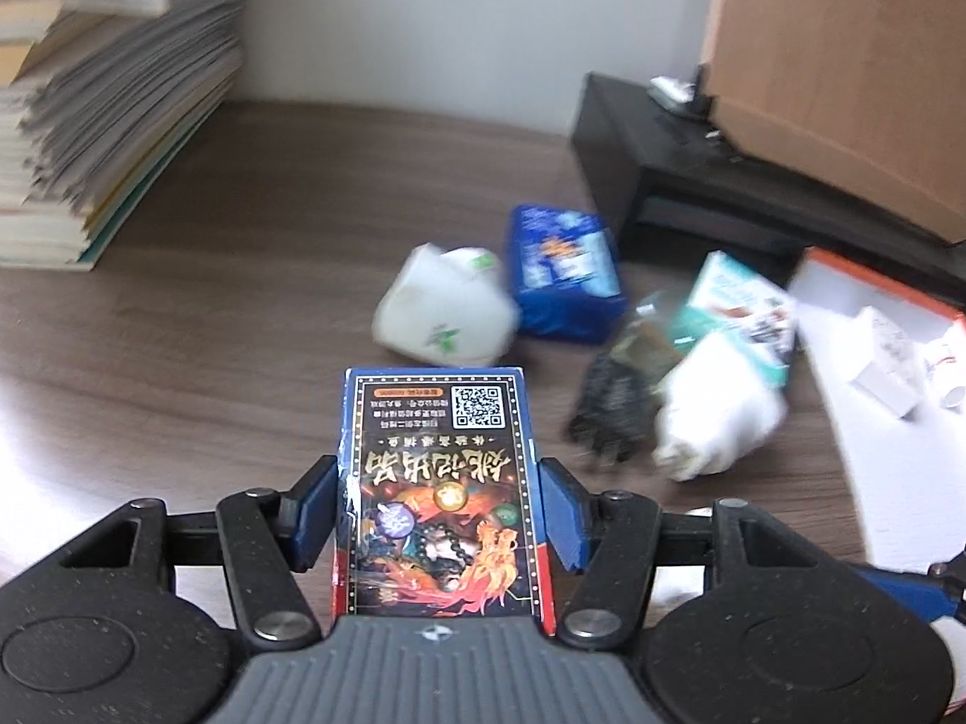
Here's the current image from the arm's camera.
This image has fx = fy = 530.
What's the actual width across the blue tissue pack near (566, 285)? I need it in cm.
It's about 6.4 centimetres across.
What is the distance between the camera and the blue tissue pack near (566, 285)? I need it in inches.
Maybe 10.6 inches.
